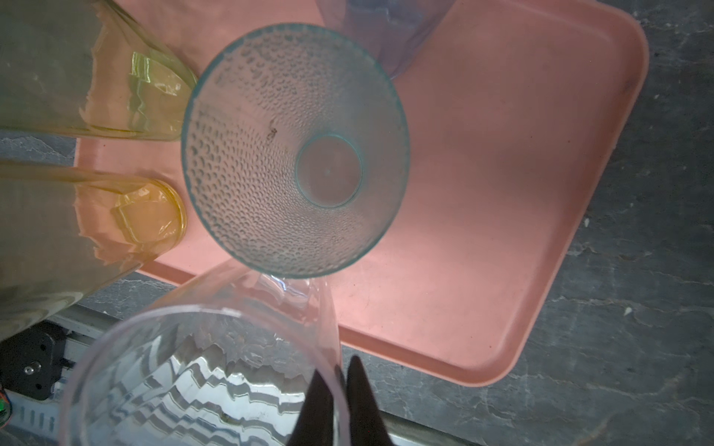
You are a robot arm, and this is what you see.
**Question:** Can you tell me which is farther away, the point at x=473, y=31 or the point at x=119, y=301?
**Answer:** The point at x=119, y=301.

**Question:** Is the point at x=82, y=203 nearer than 2.2 inches to the camera or not?
**Answer:** No.

**Question:** How far off is the point at x=572, y=327 from whoever took this picture in inches?
**Answer:** About 8.2 inches.

**Question:** What's the as-the-crow-flies distance from the point at x=119, y=301 to the point at x=572, y=327 in inches?
**Answer:** About 15.7 inches.

**Question:** How far does the point at x=556, y=64 lie from the point of view of this shot in inches?
**Answer:** About 6.9 inches.

